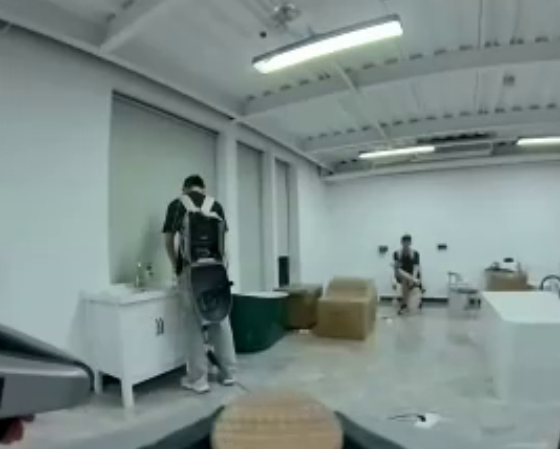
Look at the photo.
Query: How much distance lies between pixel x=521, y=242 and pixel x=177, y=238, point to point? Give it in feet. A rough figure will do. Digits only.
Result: 17
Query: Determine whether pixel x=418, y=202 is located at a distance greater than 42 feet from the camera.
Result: nope
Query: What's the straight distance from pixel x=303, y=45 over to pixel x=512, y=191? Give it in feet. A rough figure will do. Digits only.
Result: 15
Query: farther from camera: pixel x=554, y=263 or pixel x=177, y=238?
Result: pixel x=554, y=263
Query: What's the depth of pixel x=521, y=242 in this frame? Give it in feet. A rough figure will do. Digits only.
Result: 15
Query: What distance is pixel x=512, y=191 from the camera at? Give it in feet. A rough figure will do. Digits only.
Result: 15
